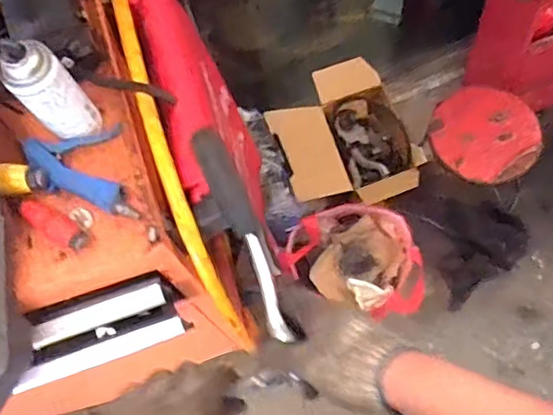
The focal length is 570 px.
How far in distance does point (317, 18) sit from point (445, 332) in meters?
1.075

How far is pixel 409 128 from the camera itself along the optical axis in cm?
193.8

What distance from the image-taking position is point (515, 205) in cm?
173.4

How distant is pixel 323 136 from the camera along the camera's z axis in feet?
5.230

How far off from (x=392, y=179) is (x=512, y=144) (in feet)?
1.095

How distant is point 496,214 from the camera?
5.700 feet

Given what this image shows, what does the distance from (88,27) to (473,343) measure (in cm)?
133.1

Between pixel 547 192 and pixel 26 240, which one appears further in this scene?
pixel 547 192

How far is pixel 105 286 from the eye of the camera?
71.3cm

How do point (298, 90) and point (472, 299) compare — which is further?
point (298, 90)

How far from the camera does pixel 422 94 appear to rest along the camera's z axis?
1.844 metres

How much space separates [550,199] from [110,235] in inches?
58.93

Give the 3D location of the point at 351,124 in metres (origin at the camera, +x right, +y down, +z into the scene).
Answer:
(0.222, -0.241, 1.672)

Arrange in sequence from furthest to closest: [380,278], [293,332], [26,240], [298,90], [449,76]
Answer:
[298,90], [449,76], [380,278], [26,240], [293,332]

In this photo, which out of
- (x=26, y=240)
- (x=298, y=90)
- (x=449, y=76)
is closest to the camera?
(x=26, y=240)

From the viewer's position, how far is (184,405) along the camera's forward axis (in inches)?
19.07

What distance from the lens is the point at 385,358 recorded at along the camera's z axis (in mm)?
444

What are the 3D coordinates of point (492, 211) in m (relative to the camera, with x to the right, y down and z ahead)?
(0.679, 0.012, 1.739)

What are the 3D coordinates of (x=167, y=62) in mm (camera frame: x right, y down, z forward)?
(-142, -191, 777)

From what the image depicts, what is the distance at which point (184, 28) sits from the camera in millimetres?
857

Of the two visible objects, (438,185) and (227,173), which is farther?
(438,185)

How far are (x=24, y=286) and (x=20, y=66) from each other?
257mm

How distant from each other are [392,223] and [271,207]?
1.035 feet
